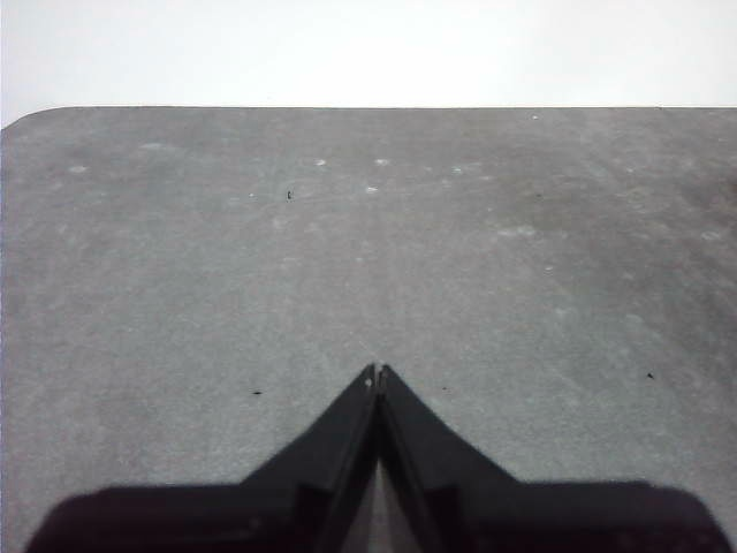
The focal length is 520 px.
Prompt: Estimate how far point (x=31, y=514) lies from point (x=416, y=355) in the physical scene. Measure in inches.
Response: Looks like 7.6 inches.

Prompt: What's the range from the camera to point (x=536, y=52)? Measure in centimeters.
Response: The depth is 66.3 centimeters.

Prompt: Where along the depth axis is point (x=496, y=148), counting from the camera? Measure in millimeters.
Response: Point (x=496, y=148) sits about 578 millimeters away.

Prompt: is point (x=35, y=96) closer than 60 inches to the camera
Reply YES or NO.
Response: YES

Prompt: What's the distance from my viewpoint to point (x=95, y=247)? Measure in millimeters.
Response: 385 millimeters from the camera.

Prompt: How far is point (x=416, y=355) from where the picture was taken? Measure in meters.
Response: Approximately 0.300 meters.

